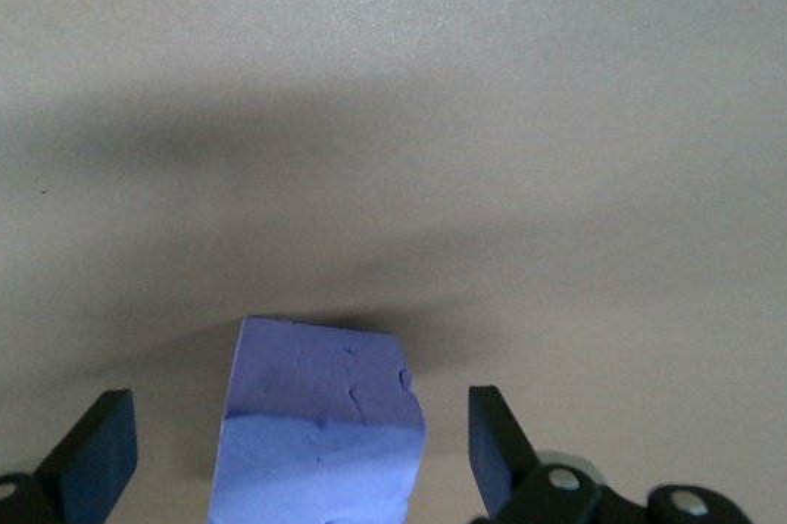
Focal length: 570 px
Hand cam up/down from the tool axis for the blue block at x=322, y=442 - Down.
